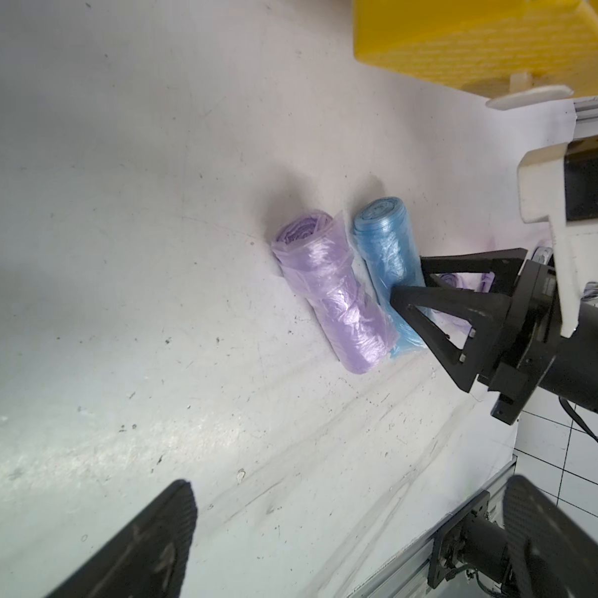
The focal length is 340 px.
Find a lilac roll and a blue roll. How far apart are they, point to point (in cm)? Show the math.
Lilac roll: pixel (312, 250), depth: about 17.0 cm
Blue roll: pixel (382, 223), depth: about 21.8 cm
Gap in the image plane: about 4.7 cm
Depth gap = 21.8 - 17.0 = 4.8 cm
Distance = sqrt(gap in the image plane^2 + depth gap^2) = sqrt(4.7^2 + 4.8^2) = 6.7 cm
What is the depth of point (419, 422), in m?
0.36
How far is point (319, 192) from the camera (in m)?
0.21
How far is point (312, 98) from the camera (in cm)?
19.2
